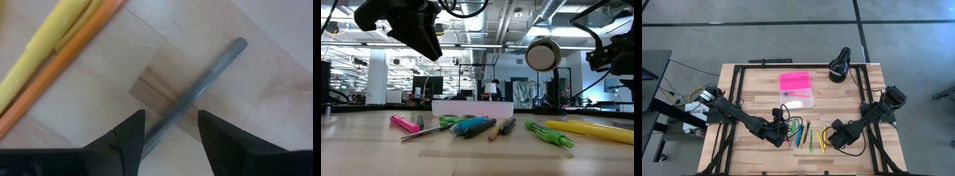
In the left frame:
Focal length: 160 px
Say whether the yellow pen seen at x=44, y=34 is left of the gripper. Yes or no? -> yes
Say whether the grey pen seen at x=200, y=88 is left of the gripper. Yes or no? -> no
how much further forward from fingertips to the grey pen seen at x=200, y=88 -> 0.7cm
